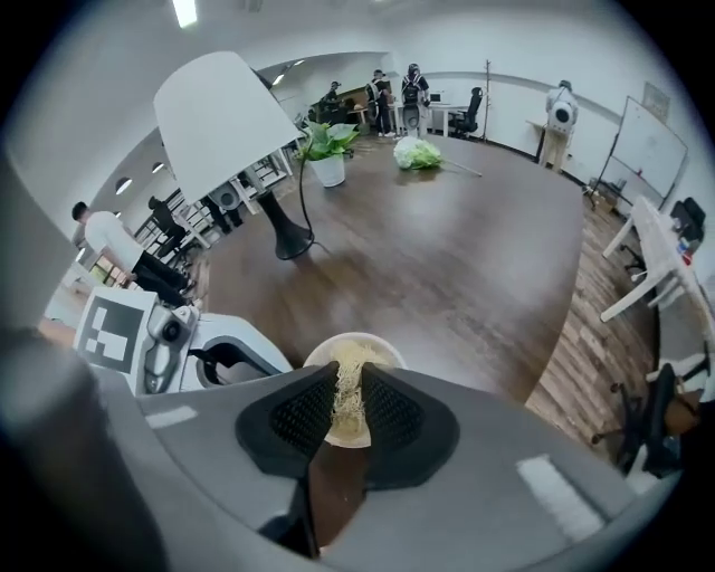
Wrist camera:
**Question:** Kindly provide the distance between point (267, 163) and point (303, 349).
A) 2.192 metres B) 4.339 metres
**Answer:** B) 4.339 metres

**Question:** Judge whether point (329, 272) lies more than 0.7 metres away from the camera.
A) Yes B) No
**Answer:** B) No

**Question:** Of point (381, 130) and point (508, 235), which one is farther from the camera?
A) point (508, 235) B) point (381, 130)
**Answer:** B) point (381, 130)

